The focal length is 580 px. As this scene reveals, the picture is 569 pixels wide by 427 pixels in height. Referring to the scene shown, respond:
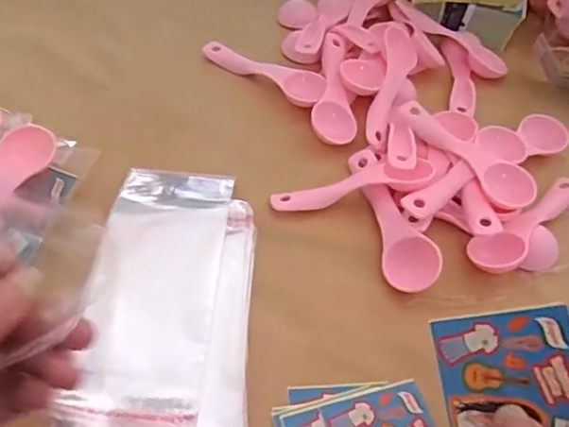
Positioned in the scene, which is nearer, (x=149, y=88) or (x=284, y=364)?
(x=284, y=364)

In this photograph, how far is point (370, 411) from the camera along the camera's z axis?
0.324 metres

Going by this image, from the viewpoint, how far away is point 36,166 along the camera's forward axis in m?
0.371

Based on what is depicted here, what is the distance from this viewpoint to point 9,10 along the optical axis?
0.497 metres

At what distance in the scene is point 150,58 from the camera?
470mm

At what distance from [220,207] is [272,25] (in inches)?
8.64

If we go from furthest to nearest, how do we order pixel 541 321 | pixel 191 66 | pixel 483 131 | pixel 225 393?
pixel 191 66 > pixel 483 131 > pixel 225 393 > pixel 541 321

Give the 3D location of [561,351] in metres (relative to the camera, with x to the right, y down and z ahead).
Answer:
(0.119, 0.059, 0.249)

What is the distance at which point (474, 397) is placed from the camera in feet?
0.863

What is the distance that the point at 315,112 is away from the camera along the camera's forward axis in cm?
42.8

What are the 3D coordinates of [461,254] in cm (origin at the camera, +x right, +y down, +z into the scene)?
(11.8, 2.7, 38.7)

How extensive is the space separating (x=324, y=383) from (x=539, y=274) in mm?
161

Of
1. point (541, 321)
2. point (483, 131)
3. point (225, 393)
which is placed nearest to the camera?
point (541, 321)

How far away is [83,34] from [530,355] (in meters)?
0.404

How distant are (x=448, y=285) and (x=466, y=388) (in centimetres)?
11.5

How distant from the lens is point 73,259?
36.9 cm

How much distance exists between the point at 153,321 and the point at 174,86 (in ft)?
0.681

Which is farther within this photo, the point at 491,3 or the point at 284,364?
the point at 491,3

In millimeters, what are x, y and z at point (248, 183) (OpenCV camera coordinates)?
(-26, -21, 411)

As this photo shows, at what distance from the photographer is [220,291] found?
0.345 m

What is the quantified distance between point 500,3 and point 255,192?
0.288 metres

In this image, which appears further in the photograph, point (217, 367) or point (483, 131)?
point (483, 131)

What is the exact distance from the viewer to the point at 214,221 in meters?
0.366
